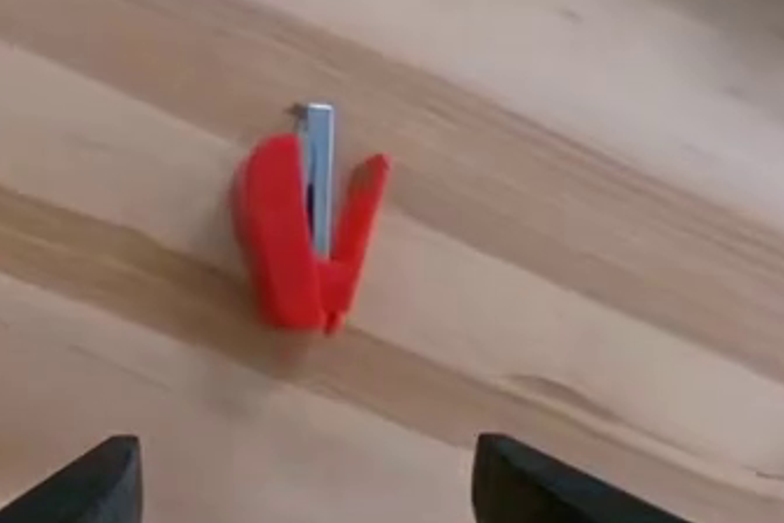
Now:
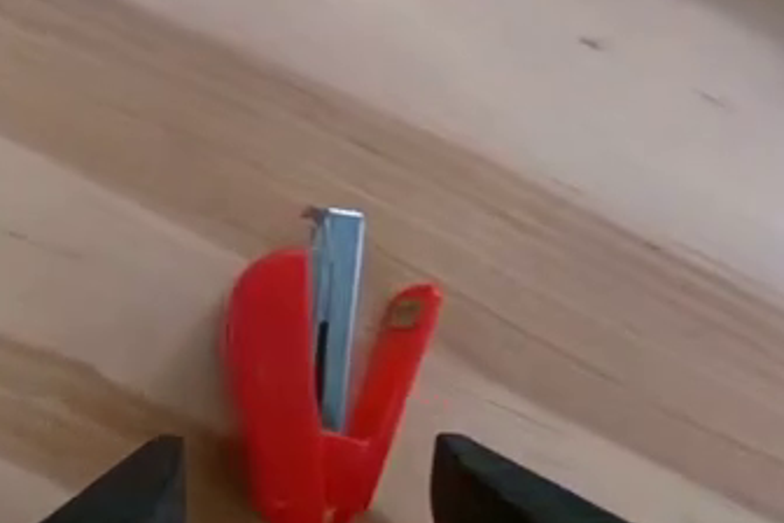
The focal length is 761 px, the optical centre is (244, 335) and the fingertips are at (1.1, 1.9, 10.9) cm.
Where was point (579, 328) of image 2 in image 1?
[489, 185]
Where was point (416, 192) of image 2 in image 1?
[366, 94]
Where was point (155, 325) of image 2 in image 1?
[184, 199]
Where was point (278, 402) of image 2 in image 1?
[282, 242]
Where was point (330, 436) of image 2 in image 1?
[320, 262]
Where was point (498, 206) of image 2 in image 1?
[426, 101]
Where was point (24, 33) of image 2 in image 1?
out of view
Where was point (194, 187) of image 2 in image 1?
[205, 96]
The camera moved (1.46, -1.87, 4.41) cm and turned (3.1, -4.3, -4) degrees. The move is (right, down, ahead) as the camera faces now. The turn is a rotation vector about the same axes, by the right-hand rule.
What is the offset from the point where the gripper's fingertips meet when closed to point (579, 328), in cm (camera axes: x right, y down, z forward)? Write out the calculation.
In image 1: (489, 185)
Lens distortion: small
Without the rotation = (489, 185) rotated by (-3.1, 4.3, 4) degrees = (560, 244)
Parallax in y = 244 − 328 = -84 px
Pixels from centre = 244 − 335 = -91 px
Depth = (focal length × move down − pixels from centre × move ahead) ÷ parallax = (761 × (-1.87) − (-91) × 4.41) ÷ (-84) = (-1423.07 − (-401.31)) ÷ (-84) = -1021.76 ÷ (-84) = 12.2 cm
Right of the camera = (x − centre x) × depth ÷ focal length = (579 − 244) × 12.2 ÷ 761 = 5.4 cm
Down from the camera = (y − centre y) × depth ÷ focal length = (328 − 335) × 12.2 ÷ 761 = -0.1 cm
From the fingertips = (right, down, depth) − fingertips = (5.4, -0.1, 12.2) − (1.1, 1.9, 10.9) = (4.3, -2.0, 1.3) cm
Between the fingers? no
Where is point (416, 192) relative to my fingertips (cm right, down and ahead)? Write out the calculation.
In image 1: (366, 94)
Lens distortion: small
Without the rotation = (366, 94) rotated by (-3.1, 4.3, 4) degrees = (438, 146)
Parallax in y = 146 − 192 = -46 px
Pixels from centre = 146 − 335 = -189 px
Depth = (focal length × move down − pixels from centre × move ahead) ÷ parallax = (761 × (-1.87) − (-189) × 4.41) ÷ (-46) = (-1423.07 − (-833.49)) ÷ (-46) = -589.58 ÷ (-46) = 12.8 cm
Right of the camera = (x − centre x) × depth ÷ focal length = (416 − 244) × 12.8 ÷ 761 = 2.9 cm
Down from the camera = (y − centre y) × depth ÷ focal length = (192 − 335) × 12.8 ÷ 761 = -2.4 cm
From the fingertips = (right, down, depth) − fingertips = (2.9, -2.4, 12.8) − (1.1, 1.9, 10.9) = (1.8, -4.3, 1.9) cm
Between the fingers? no
